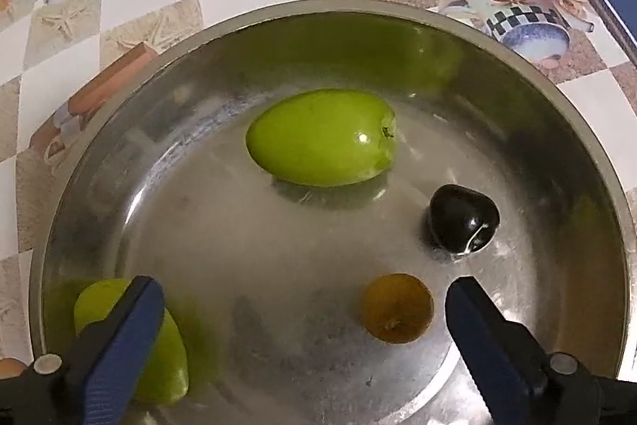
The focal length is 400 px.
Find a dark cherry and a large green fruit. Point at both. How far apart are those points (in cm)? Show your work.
Dark cherry: pixel (463, 218), depth ≈ 13.2 cm
Large green fruit: pixel (322, 137), depth ≈ 14.0 cm
Offset in the image plane ≈ 5.7 cm
Depth offset = 14.0 − 13.2 = 0.8 cm
Total distance = √(offset in the image plane² + depth offset²) = √(5.7² + 0.8²) = 5.8 cm
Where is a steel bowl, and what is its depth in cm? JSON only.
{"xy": [554, 110], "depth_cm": 13.0}
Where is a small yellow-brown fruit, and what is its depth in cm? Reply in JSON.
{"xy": [397, 308], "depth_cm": 12.4}
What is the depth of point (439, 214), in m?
0.138
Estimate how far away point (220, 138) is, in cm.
17.8
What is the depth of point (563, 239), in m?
0.133
